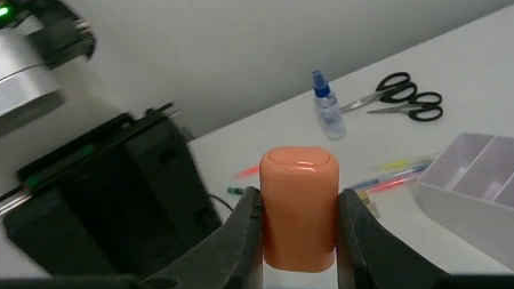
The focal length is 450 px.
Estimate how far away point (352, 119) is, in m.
0.714
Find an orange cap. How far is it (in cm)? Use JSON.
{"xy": [298, 177], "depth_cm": 12.7}
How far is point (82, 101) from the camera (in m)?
0.172
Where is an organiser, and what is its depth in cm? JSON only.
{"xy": [491, 181], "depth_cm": 51.6}
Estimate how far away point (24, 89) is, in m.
0.132
